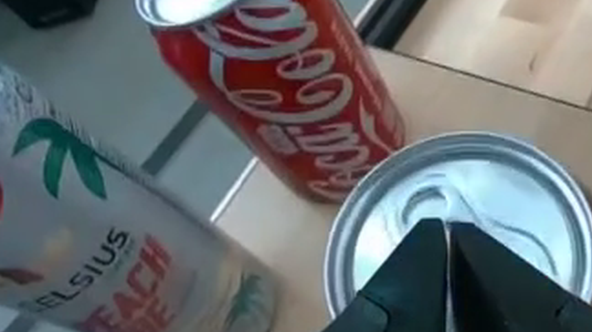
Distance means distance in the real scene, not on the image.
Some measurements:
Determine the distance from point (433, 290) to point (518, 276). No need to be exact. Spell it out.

thirteen millimetres

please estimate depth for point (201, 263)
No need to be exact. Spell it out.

two hundred nineteen millimetres

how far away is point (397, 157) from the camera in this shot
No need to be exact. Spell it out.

one hundred twenty-six millimetres

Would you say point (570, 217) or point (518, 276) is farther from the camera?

point (570, 217)

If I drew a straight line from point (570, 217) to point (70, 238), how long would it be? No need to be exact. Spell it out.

one hundred thirty-two millimetres

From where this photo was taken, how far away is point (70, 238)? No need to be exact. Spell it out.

one hundred seventy-four millimetres

